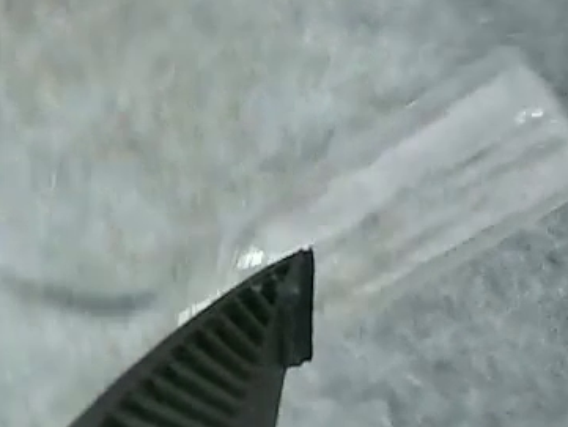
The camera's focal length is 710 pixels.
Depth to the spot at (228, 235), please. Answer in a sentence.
The spot at (228, 235) has a depth from the camera of 225 mm.
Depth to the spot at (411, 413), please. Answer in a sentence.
The spot at (411, 413) has a depth from the camera of 232 mm.
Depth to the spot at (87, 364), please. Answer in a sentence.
The spot at (87, 364) has a depth from the camera of 236 mm.
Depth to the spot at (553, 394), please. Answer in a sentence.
The spot at (553, 394) has a depth from the camera of 225 mm.
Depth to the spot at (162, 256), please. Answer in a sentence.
The spot at (162, 256) has a depth from the camera of 228 mm.
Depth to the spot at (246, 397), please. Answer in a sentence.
The spot at (246, 397) has a depth from the camera of 101 mm.
